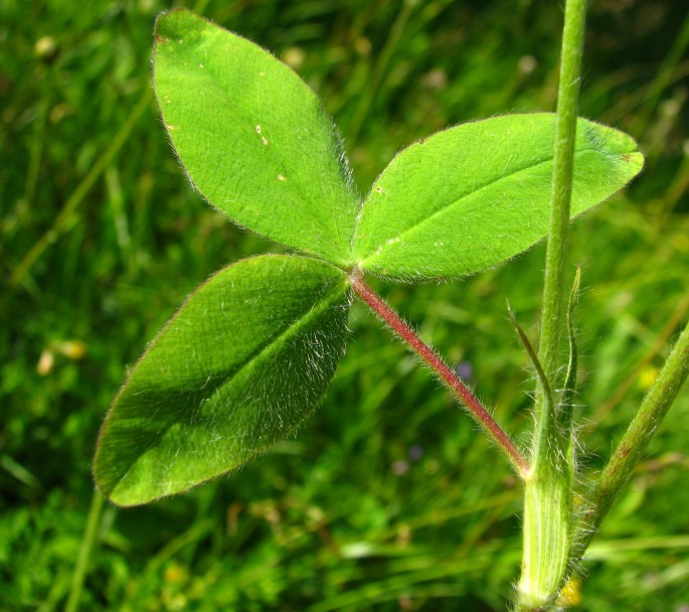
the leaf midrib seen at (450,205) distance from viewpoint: 12.1 centimeters
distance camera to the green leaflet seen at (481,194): 12.1 centimeters
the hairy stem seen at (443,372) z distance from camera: 10.6 centimeters
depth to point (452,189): 12.1 centimeters
